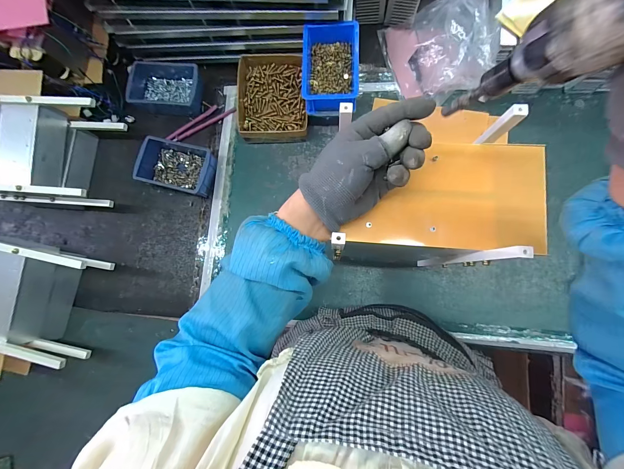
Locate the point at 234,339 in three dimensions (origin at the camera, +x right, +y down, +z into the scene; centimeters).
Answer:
(-7.4, 10.1, 26.4)

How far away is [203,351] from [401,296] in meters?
0.37

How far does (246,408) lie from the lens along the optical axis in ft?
0.71

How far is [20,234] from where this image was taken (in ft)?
2.12

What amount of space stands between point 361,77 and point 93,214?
654mm

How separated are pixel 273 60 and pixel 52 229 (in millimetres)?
647

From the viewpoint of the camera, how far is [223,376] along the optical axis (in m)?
0.26

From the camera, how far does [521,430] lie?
19.1 cm

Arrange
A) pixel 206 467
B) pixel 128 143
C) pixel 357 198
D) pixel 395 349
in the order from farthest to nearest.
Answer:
pixel 128 143
pixel 395 349
pixel 357 198
pixel 206 467

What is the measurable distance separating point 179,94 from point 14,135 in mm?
360

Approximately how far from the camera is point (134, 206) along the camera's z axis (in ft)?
1.96

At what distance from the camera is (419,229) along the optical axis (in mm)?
299

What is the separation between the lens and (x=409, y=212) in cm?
30.0

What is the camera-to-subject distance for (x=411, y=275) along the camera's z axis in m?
0.52

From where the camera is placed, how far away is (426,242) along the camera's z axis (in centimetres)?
29.9

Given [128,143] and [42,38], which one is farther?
[128,143]

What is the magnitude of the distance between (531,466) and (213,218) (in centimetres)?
55.9

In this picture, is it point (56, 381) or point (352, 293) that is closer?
point (352, 293)

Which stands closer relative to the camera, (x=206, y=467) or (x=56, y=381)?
(x=206, y=467)

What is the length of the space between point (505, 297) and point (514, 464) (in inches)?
15.78

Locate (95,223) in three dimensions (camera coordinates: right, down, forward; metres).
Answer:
(-0.477, -0.025, 0.604)

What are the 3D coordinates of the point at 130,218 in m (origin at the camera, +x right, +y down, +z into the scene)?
(-0.392, -0.035, 0.592)

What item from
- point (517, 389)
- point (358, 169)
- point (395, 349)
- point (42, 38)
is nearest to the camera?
point (358, 169)
